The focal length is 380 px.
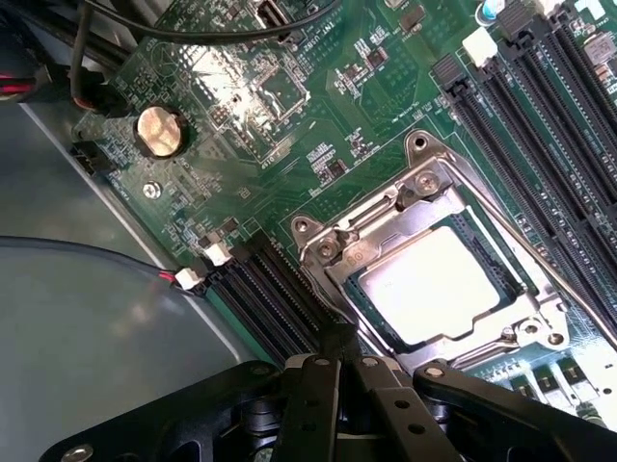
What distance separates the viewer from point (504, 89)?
12.0cm

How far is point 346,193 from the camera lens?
0.15 m

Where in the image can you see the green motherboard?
[241,173]

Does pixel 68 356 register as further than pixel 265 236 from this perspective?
No

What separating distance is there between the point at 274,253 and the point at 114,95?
0.09 m

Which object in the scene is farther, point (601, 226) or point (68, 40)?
point (68, 40)

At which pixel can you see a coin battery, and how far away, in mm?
(159, 130), 155 mm

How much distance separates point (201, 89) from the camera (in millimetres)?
150

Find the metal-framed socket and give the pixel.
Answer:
(324, 242)

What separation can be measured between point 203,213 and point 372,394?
4.33 inches

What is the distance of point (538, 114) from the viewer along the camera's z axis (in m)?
0.12

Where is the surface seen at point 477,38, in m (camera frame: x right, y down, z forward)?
(0.048, -0.056, 0.106)

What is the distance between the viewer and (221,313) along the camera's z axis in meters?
0.18

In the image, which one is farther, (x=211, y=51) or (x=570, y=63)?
(x=211, y=51)

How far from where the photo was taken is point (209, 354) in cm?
17.1

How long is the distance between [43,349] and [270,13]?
129 mm

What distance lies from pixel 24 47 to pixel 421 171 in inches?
7.38

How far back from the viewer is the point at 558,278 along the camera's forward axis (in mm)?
137

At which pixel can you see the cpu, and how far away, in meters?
[434,284], 0.146 meters

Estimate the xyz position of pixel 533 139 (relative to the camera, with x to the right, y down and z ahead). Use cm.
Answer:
(7.5, -3.2, 12.5)

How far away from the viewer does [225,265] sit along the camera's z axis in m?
0.16
